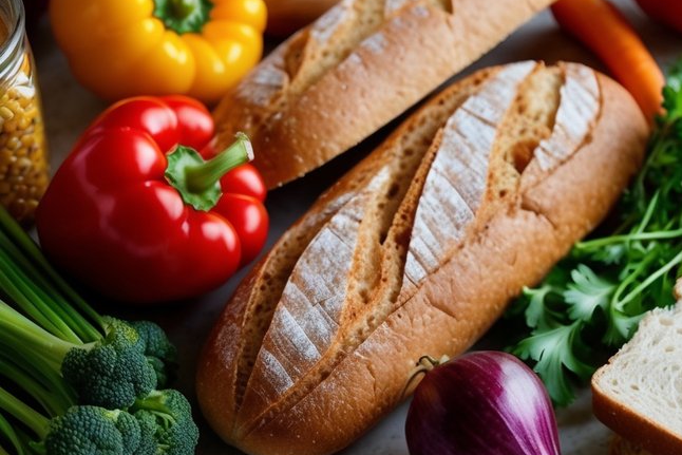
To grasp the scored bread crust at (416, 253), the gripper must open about 0.087 m.
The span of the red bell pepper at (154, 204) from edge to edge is 0.084 m.
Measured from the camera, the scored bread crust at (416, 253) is 0.837 m away.
